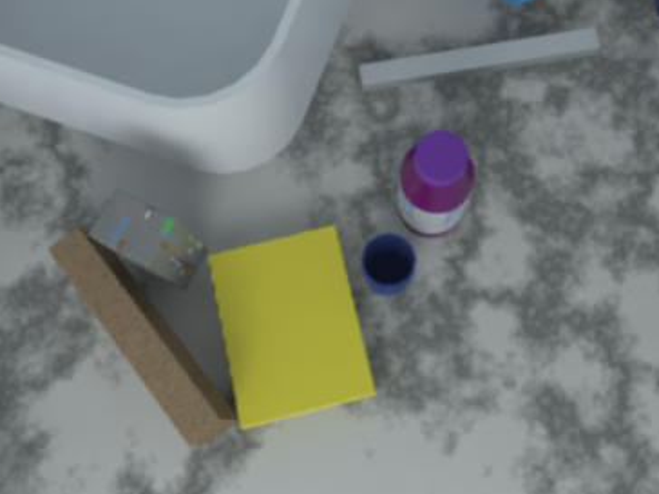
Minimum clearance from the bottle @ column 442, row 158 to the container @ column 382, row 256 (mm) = 15
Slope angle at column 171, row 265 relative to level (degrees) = 90
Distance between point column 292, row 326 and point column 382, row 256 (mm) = 79
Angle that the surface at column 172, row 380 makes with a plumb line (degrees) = 90
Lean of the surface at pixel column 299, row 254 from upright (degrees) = 90
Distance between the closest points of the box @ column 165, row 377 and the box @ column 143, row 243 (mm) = 6
